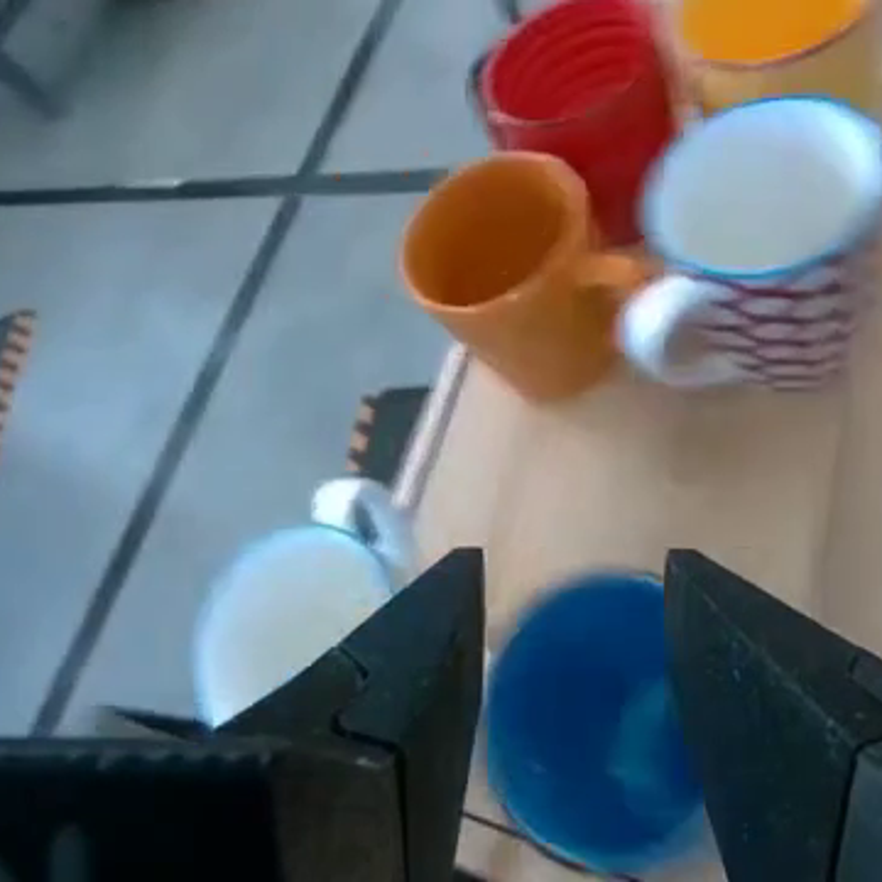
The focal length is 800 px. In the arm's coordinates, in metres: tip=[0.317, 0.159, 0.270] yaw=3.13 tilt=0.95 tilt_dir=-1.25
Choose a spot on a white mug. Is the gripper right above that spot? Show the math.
White mug: pixel (292, 611)
Going straight down, the gripper lands at: (814, 803)
Offset right in the picture: about -0.156 m
Offset up in the picture: about 0.055 m
Picture right, in the arm's axes = (cos(yaw), sin(yaw)) = (cos(3.13), sin(3.13)) = (-1.000, 0.012)
Picture up, in the arm's axes = (-sin(yaw), cos(yaw)) = (-0.012, -1.000)
Move = offset right * picture right + offset up * picture up = -0.156 * (-1.000, 0.012) + 0.055 * (-0.012, -1.000) = (0.155, -0.057) m
New position = tip + move = (0.317, 0.159) + (0.155, -0.057) = (0.472, 0.102) m
Length of the move = sqrt(0.155^2 + (-0.057)^2) = 0.165 m
Lined up (within 0.02 m)? 0.165 >= 0.02, so no
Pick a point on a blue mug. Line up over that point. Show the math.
Blue mug: pixel (586, 733)
Going straight down, the gripper lands at: (814, 803)
Offset right in the picture: about -0.060 m
Offset up in the picture: about 0.013 m
Picture right, in the arm's axes = (cos(yaw), sin(yaw)) = (cos(3.13), sin(3.13)) = (-1.000, 0.012)
Picture up, in the arm's axes = (-sin(yaw), cos(yaw)) = (-0.012, -1.000)
Move = offset right * picture right + offset up * picture up = -0.060 * (-1.000, 0.012) + 0.013 * (-0.012, -1.000) = (0.060, -0.014) m
New position = tip + move = (0.317, 0.159) + (0.060, -0.014) = (0.377, 0.145) m
Length of the move = sqrt(0.060^2 + (-0.014)^2) = 0.062 m
Already lined up (within 0.02 m)? 0.062 >= 0.02, so no
